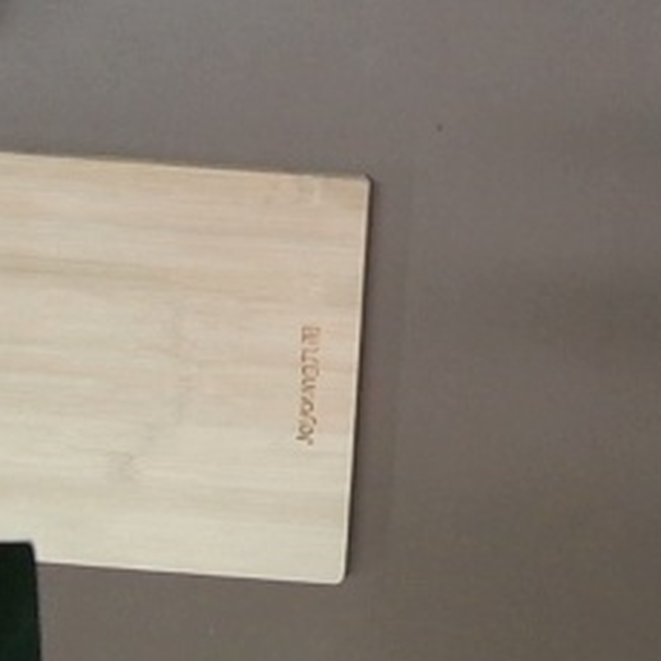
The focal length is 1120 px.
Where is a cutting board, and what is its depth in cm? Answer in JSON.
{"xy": [125, 337], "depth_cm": 62.0}
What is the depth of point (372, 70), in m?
0.605
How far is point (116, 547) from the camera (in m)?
0.644
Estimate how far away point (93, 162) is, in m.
0.603
